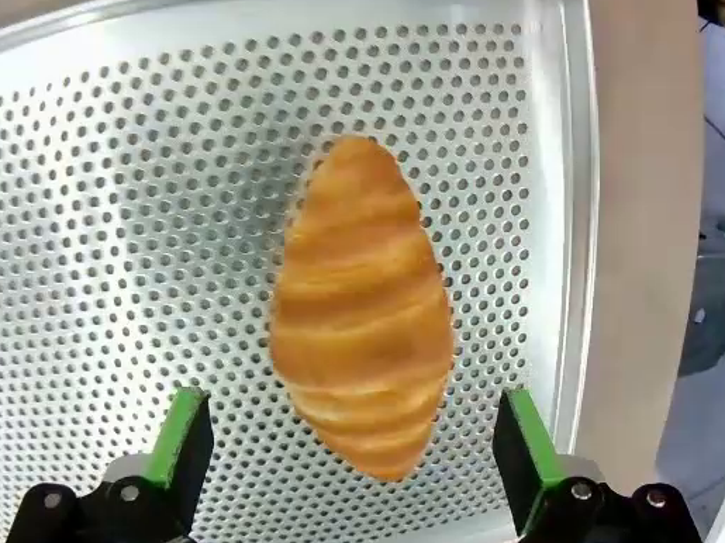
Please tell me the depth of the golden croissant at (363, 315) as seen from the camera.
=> 0.168 m
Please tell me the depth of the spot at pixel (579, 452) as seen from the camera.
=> 0.269 m
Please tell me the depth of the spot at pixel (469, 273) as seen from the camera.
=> 0.217 m
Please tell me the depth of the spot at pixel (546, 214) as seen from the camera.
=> 0.216 m
